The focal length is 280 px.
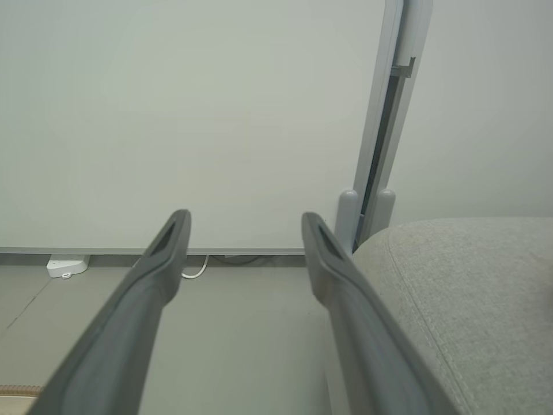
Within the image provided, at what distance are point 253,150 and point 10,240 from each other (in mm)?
664

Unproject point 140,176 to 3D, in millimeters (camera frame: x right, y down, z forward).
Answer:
(-293, -67, 578)

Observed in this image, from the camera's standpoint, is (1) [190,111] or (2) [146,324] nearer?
(2) [146,324]

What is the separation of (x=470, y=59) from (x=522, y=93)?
0.433 feet

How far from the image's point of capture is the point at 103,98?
0.493 meters

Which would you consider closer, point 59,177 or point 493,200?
point 59,177

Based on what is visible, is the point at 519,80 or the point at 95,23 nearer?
the point at 95,23

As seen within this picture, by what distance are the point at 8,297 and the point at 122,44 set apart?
65.5 cm

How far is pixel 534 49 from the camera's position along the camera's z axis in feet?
1.661

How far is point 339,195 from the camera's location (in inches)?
25.03

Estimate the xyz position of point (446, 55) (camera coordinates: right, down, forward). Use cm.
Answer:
(29.3, -26.3, 50.4)

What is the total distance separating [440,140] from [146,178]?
610 millimetres

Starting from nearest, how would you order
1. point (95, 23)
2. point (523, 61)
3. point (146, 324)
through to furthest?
point (146, 324) < point (95, 23) < point (523, 61)

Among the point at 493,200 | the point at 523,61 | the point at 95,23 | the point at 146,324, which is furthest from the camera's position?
the point at 493,200

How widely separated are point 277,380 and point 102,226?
513 millimetres

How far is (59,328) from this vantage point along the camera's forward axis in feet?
1.828

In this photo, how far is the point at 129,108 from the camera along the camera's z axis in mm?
506

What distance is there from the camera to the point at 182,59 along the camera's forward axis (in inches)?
18.60

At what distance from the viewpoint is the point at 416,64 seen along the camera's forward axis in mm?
509

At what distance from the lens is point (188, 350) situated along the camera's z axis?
54.5 centimetres

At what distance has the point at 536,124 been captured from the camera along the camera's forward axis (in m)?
0.578

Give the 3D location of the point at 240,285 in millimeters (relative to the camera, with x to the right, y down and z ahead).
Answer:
(-92, 194, 701)

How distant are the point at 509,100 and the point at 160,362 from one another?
2.706 ft
